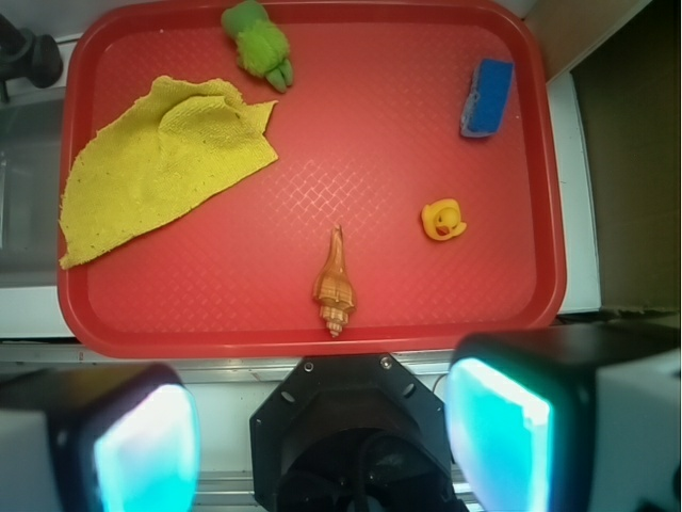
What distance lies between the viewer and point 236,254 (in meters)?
0.303

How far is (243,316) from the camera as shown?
30.0cm

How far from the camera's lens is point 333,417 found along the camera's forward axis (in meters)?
0.230

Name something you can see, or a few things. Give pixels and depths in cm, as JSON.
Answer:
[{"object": "blue sponge", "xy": [487, 96], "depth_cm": 29.1}, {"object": "yellow knitted cloth", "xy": [150, 164], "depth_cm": 30.2}, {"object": "fuzzy lime-green plush animal", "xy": [257, 41], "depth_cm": 28.9}, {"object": "red plastic tray", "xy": [426, 140], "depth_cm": 31.4}]

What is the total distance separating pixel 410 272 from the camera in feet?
1.005

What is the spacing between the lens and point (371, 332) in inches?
11.74

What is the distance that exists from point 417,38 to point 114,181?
1.001ft

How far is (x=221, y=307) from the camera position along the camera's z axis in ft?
0.983

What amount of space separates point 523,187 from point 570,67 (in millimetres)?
113

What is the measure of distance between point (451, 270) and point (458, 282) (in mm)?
12

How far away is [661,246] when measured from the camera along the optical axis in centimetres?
25.4

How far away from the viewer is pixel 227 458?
0.966ft

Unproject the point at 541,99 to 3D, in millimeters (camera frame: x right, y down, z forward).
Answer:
(198, -147, 305)

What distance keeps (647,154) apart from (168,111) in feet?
1.304

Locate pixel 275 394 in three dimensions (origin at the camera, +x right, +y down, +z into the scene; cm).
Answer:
(-3.9, 10.6, 27.8)
